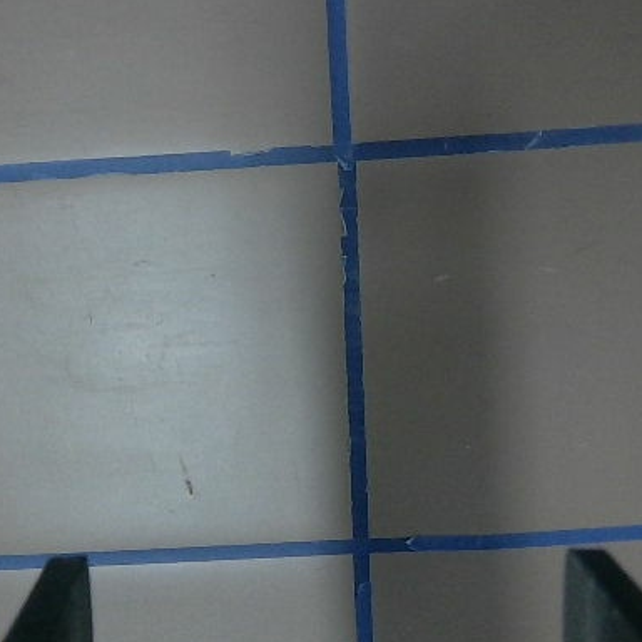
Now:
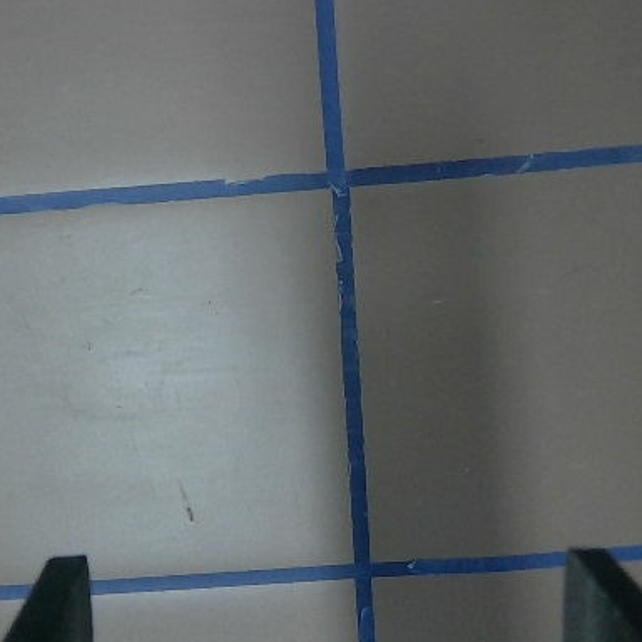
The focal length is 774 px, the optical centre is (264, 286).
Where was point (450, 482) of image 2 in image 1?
[450, 459]
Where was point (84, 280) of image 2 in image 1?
[86, 250]
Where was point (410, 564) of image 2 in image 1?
[408, 540]
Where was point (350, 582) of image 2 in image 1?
[348, 557]
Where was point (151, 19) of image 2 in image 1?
out of view
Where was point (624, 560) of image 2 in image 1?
[622, 540]
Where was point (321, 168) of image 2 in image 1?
[328, 141]
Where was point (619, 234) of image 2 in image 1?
[626, 214]
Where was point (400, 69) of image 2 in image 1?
[409, 42]
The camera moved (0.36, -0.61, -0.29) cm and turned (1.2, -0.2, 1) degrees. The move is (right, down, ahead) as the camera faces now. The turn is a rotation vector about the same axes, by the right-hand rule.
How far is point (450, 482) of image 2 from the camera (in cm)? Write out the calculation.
Same point in image 1: (450, 459)
Lens distortion: small
With the camera's turn undone = (450, 459) rotated by (-1.2, 0.2, -1) degrees = (457, 473)
Shift in y = 473 − 482 = -9 px, too small to triangulate
Estimated depth ≈ 46.3 cm
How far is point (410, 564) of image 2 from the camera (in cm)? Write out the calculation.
Same point in image 1: (408, 540)
Lens distortion: small
With the camera's turn undone = (408, 540) rotated by (-1.2, 0.2, -1) degrees = (416, 556)
Shift in y = 556 − 564 = -8 px, too small to triangulate
Estimated depth ≈ 47.2 cm
